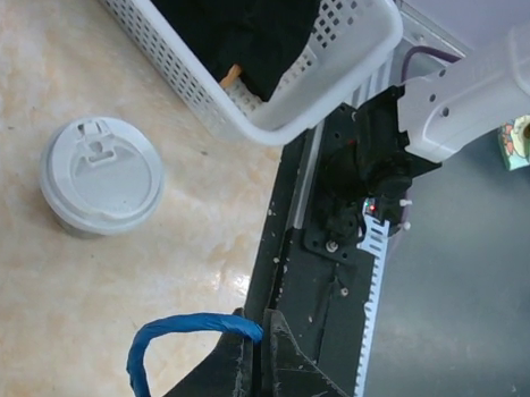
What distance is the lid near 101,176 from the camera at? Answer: Roughly 35.5 cm
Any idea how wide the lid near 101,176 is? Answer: Roughly 8.6 cm
